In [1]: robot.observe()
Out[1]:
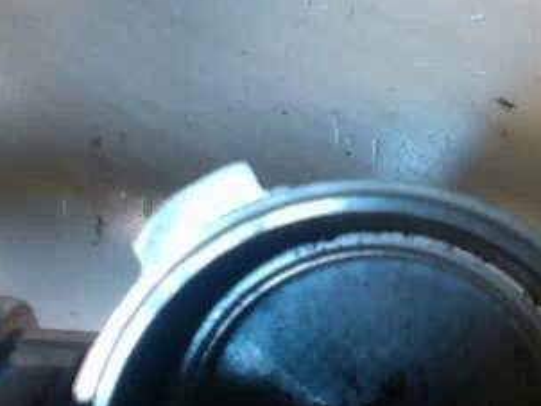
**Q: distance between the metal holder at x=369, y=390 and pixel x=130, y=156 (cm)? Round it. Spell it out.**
eighteen centimetres

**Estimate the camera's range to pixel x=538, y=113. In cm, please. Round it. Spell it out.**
twenty-six centimetres

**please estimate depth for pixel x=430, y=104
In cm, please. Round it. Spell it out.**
twenty-six centimetres

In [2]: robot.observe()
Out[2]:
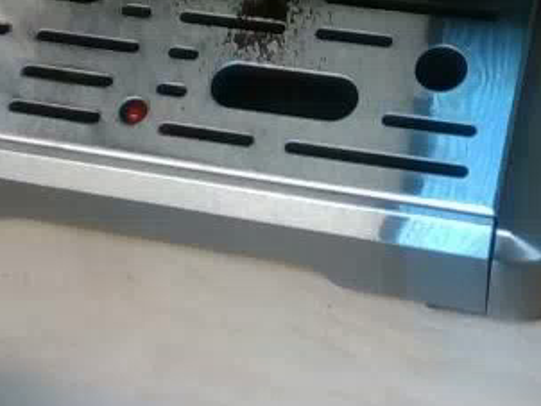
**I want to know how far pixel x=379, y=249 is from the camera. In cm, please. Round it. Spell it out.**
thirty-eight centimetres

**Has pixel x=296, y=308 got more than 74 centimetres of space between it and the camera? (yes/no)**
no

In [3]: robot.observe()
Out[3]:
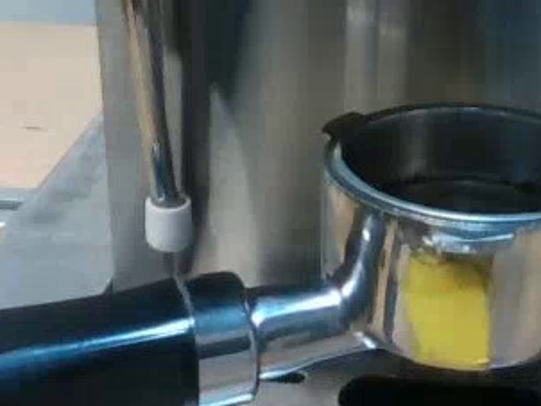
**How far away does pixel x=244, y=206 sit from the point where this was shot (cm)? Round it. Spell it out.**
thirty-three centimetres

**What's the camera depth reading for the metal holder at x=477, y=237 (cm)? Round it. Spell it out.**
twenty centimetres

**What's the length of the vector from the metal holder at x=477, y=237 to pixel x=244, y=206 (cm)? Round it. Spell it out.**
fourteen centimetres

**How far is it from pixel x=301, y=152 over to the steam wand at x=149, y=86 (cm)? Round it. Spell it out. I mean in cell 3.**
five centimetres

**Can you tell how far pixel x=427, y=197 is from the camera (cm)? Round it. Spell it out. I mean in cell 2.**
thirty-eight centimetres

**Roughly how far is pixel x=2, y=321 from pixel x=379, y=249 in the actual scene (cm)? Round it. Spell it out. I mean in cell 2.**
seventeen centimetres

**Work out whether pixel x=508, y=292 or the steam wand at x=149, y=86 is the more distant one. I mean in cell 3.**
the steam wand at x=149, y=86

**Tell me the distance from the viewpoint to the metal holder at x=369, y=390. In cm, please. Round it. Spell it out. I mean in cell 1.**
twelve centimetres

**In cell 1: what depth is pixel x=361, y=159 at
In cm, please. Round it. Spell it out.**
twenty-seven centimetres

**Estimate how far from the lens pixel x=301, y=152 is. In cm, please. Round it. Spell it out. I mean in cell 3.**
thirty-one centimetres

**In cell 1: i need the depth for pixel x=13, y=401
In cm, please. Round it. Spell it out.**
ten centimetres

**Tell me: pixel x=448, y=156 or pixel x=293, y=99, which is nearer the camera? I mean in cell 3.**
pixel x=448, y=156

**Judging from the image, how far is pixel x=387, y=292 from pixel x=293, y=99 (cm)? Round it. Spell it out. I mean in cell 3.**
eleven centimetres

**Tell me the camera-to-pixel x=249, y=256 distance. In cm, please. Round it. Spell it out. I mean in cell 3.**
thirty-three centimetres

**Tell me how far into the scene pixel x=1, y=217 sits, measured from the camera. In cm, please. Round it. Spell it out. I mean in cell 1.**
thirty centimetres

